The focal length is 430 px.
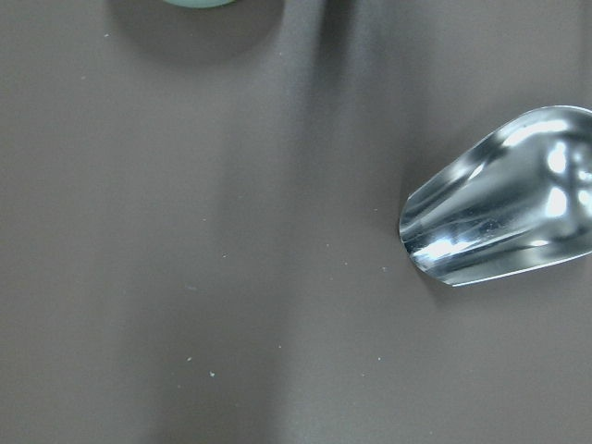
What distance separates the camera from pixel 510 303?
305 mm

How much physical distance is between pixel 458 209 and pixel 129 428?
27.9 centimetres

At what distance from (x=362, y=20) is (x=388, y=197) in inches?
5.31

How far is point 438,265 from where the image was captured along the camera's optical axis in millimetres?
299

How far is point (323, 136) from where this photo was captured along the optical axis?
316 mm

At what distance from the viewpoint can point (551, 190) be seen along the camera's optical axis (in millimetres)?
289

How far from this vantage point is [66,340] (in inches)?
12.12

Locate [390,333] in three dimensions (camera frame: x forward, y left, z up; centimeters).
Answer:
(30.6, -6.7, -8.1)

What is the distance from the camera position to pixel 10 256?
1.024ft

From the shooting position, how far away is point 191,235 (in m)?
0.312

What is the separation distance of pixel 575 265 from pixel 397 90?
0.589 ft

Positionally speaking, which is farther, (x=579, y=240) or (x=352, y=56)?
(x=352, y=56)

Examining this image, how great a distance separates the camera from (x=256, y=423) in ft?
0.995

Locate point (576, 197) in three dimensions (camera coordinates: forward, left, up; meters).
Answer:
(0.287, -0.188, 0.016)

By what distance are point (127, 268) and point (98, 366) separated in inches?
2.86

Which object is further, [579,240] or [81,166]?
[81,166]

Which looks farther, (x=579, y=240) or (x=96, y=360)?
(x=96, y=360)

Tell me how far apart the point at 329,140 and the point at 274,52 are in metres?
0.079

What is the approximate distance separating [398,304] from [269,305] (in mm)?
92

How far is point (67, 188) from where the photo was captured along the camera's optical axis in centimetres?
31.5

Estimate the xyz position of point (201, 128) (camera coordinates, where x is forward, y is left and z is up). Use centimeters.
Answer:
(31.7, 7.1, 6.9)
